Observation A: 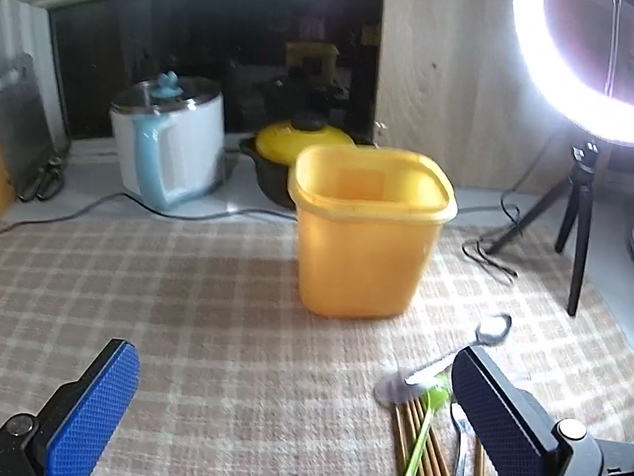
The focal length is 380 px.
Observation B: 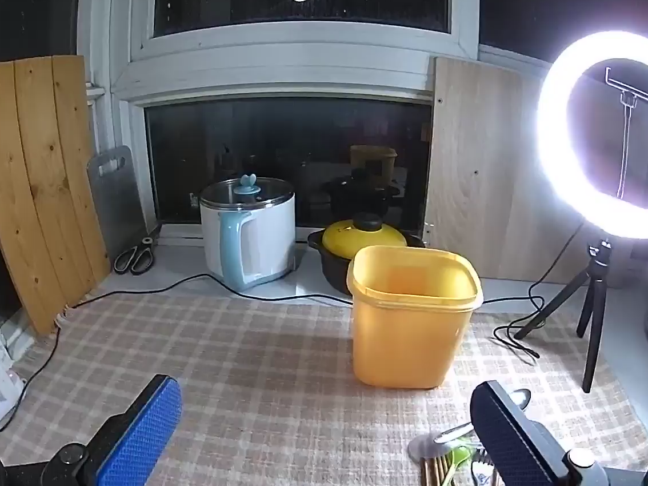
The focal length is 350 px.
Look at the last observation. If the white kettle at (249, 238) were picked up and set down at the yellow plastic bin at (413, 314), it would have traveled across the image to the right.
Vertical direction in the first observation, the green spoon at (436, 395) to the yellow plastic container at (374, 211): up.
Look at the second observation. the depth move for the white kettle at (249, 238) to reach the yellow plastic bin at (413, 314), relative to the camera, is closer
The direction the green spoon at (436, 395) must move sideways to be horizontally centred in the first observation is left.
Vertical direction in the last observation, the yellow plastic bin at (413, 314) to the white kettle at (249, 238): up.
